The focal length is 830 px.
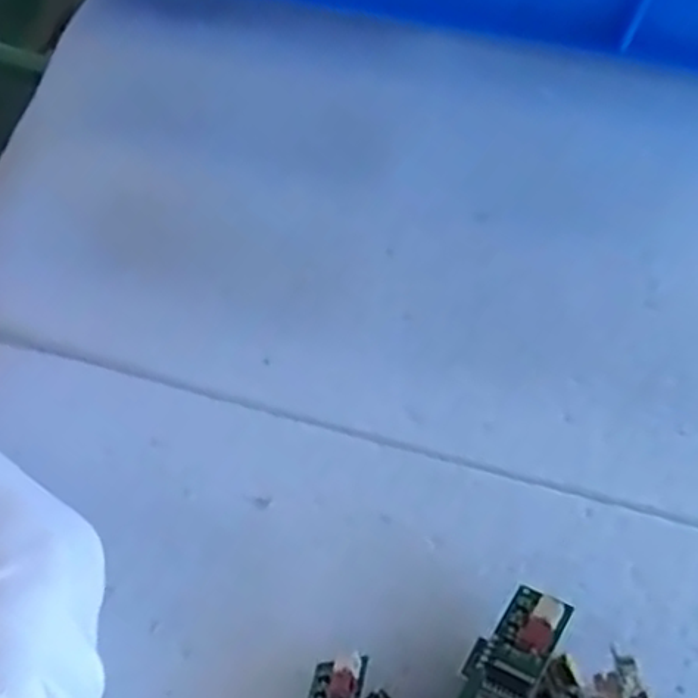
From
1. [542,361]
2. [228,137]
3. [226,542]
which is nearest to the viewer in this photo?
[226,542]

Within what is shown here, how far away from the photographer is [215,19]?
311mm

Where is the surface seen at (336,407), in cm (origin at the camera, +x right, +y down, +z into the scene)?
(-0.4, 1.7, 24.2)

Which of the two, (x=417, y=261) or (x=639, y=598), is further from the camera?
(x=417, y=261)

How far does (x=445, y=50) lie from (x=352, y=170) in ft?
0.20

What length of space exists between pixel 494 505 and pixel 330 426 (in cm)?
5.0

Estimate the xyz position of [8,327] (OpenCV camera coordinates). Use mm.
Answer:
(-104, -6, 244)

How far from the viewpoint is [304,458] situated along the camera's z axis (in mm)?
233

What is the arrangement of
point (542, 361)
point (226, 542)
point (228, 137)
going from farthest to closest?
point (228, 137) > point (542, 361) > point (226, 542)

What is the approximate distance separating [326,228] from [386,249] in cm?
2.1

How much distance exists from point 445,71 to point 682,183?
0.09m

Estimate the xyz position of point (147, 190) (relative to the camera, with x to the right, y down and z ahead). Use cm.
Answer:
(-6.9, -5.5, 27.8)

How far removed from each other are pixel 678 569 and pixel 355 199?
0.15 meters

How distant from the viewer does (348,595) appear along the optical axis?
220mm

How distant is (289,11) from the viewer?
30.9cm

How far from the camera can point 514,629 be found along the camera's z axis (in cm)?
20.8

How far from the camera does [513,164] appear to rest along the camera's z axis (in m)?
0.29

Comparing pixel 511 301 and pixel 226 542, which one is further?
pixel 511 301

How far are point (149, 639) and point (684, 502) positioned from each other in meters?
0.15

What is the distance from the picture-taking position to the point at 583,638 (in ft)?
0.71

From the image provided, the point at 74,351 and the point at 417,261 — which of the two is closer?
the point at 74,351

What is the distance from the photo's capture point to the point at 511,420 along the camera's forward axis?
0.804ft

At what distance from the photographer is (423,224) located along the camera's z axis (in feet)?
0.91
